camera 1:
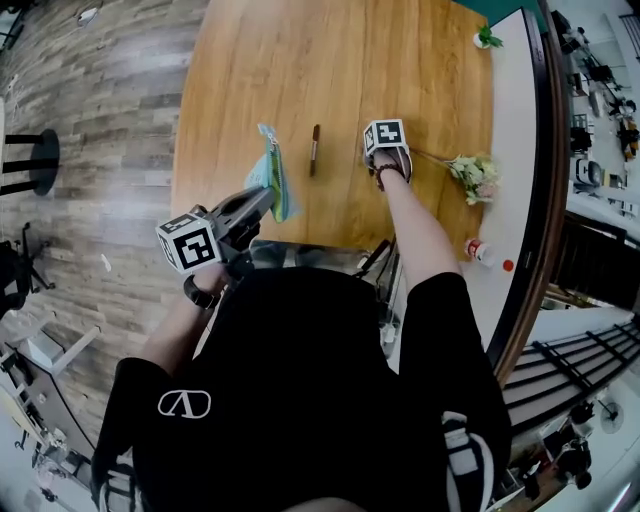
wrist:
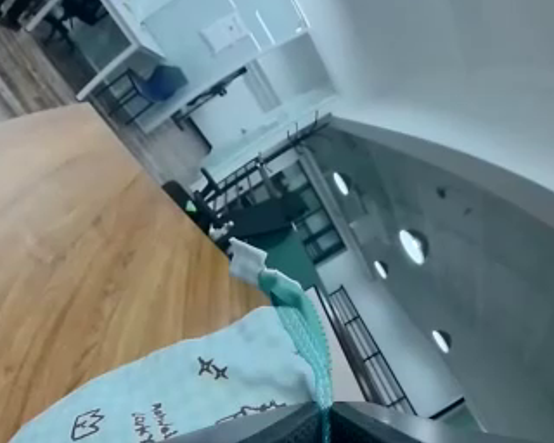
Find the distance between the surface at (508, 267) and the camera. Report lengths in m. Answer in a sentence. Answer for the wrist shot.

The picture puts the surface at (508, 267) at a depth of 2.86m.

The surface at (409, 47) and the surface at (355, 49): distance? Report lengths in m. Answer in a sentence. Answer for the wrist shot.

The surface at (409, 47) and the surface at (355, 49) sit about 0.82m from each other.

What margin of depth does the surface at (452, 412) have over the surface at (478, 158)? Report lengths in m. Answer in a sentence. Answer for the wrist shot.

Behind the surface at (478, 158), at a greater camera distance, sits the surface at (452, 412), by 3.50m.

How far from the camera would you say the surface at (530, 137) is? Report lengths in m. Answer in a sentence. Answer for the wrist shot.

Relative to the camera, the surface at (530, 137) sits at a depth of 1.21m.

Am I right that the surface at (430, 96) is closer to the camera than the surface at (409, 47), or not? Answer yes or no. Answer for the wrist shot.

Yes

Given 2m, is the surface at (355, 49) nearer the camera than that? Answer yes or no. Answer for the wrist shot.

No

